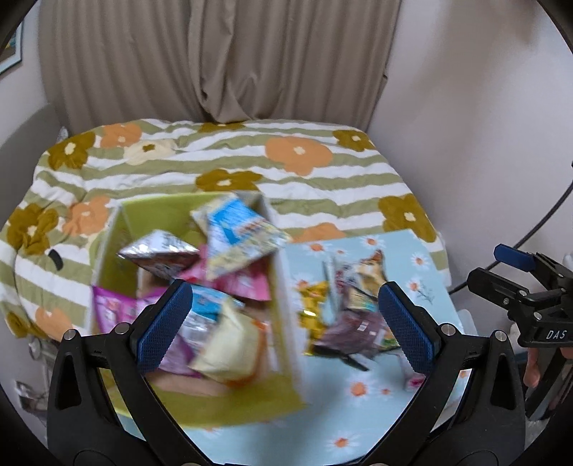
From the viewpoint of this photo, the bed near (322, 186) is 87.2 centimeters away.
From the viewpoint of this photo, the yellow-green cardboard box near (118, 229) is 28.0 centimeters away.
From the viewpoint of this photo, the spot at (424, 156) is 94.3 centimeters away.
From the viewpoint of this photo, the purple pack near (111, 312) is 18.3 centimeters away.
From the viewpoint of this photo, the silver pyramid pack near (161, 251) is 27.2 centimeters away.
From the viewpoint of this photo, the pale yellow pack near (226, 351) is 22.1 centimeters away.
